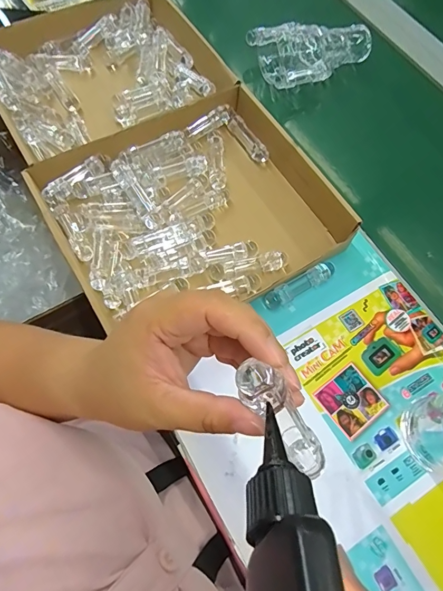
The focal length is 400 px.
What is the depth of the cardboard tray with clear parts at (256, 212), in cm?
49.6
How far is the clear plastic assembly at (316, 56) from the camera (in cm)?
63.7
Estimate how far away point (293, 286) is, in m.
0.47
